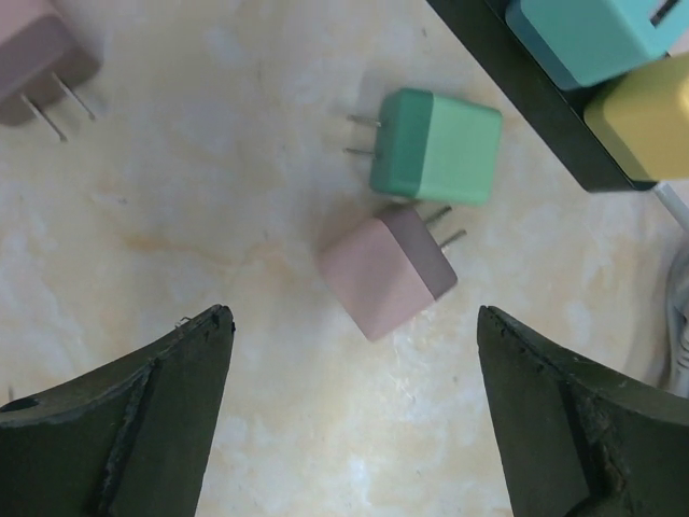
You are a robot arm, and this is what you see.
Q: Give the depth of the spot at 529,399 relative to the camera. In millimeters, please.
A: 105 millimeters
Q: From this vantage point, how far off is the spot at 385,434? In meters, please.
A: 0.223 meters
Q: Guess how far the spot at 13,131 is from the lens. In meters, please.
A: 0.176 meters
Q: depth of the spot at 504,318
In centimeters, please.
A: 13.1 centimeters
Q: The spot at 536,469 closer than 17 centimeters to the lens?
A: yes
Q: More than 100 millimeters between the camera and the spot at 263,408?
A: yes
